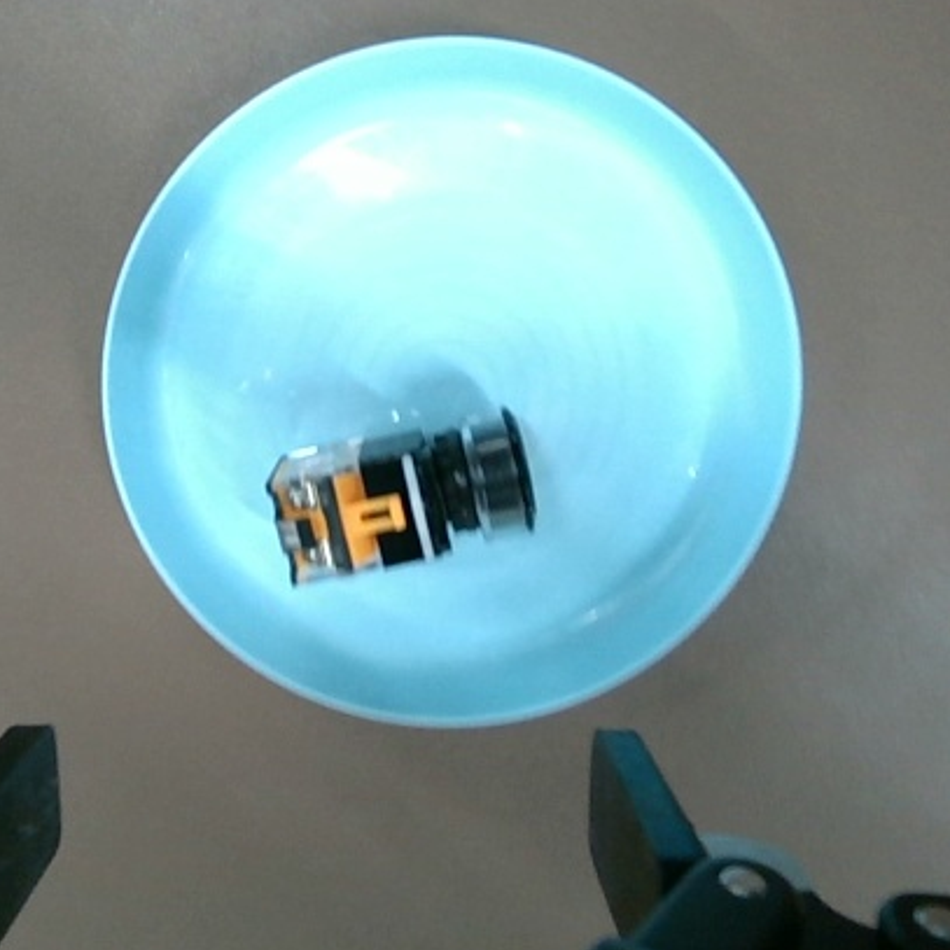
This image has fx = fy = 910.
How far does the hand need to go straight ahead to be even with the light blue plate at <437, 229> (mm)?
About 92 mm.
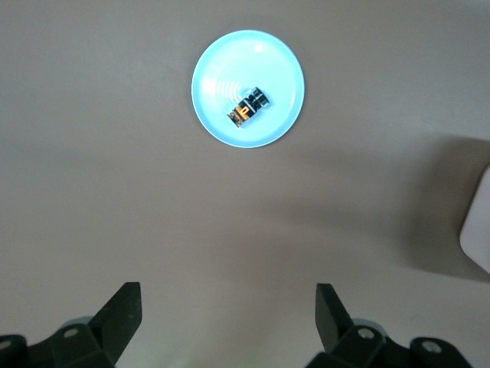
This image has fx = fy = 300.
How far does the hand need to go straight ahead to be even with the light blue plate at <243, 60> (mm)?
About 347 mm.
